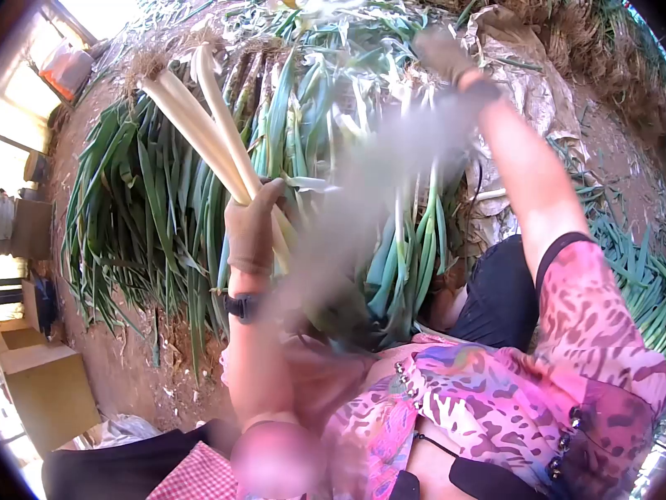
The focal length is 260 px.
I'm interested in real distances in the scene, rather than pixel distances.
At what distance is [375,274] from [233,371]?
1.219ft

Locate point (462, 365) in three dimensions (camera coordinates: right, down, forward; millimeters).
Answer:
(144, 130, 240)

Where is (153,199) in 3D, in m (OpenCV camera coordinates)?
(-0.409, -0.115, 0.471)

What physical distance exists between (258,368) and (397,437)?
18.0 cm

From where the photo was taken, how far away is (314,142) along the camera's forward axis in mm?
589

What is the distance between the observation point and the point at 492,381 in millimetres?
186

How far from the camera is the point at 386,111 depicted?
2.008 ft

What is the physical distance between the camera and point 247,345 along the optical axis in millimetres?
281

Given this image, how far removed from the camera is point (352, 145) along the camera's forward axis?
0.59m

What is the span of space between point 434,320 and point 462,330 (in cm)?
32.1

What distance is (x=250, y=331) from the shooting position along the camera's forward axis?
28.4 centimetres

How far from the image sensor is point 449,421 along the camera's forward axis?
0.17 meters

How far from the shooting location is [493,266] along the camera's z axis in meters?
0.45

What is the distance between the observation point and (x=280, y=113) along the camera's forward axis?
33.8 cm

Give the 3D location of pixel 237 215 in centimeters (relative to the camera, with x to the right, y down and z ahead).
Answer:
(-11.6, -4.1, 29.4)
